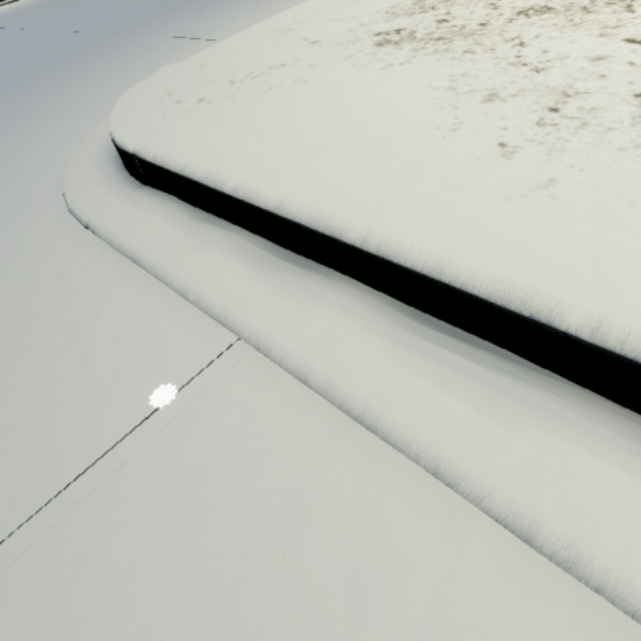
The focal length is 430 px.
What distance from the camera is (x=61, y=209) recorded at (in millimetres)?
2402

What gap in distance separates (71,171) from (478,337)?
2.60 m

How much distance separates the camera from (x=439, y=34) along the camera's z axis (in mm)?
2661

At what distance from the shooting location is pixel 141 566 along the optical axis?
1.07 metres

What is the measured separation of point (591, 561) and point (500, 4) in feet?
10.8

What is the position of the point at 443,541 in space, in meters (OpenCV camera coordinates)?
(0.27, 0.49, 1.04)

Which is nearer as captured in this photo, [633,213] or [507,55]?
[633,213]

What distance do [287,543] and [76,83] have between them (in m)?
5.09

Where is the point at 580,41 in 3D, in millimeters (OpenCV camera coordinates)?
(1301, -1416, 2248)

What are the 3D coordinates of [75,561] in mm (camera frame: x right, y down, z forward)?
(-626, 609, 1087)

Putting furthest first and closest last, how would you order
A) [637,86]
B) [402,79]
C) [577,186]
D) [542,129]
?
1. [402,79]
2. [637,86]
3. [542,129]
4. [577,186]

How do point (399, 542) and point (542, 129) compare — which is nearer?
point (399, 542)

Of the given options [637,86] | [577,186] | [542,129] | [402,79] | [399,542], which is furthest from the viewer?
[402,79]

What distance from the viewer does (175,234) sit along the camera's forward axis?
6.26 feet

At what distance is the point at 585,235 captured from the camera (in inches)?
47.8

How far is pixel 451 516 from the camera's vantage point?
1075mm

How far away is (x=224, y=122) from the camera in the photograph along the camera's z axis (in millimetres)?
2219

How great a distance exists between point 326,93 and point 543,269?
166cm

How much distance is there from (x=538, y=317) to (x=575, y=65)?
5.38ft

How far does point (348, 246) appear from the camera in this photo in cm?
145

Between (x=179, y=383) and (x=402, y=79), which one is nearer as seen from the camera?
(x=179, y=383)

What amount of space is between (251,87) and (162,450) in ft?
7.28

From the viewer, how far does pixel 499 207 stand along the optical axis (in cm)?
137
